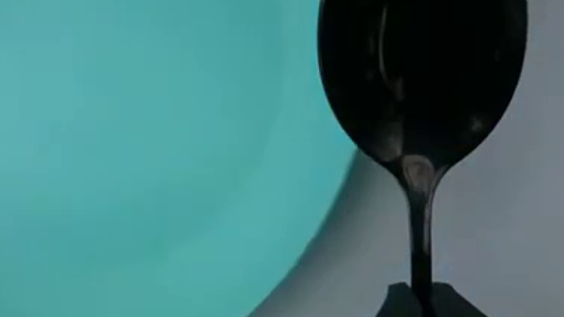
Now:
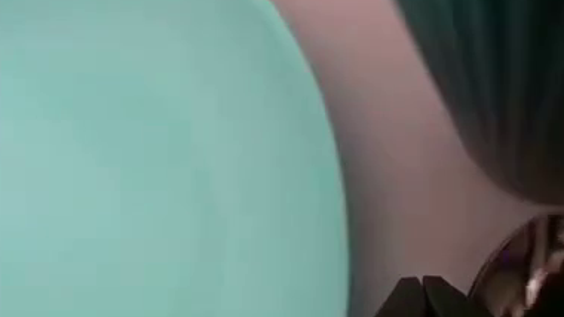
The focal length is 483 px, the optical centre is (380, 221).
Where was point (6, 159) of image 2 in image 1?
out of view
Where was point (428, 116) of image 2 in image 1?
out of view
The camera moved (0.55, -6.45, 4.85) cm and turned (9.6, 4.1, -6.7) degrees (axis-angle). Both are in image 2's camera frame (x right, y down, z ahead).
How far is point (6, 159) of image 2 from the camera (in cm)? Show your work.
Same point in image 1: out of view, so can't triangulate
Depth ≈ 16.5 cm
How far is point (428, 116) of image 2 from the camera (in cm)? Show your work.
Same point in image 1: out of view, so can't triangulate
Depth ≈ 14.0 cm
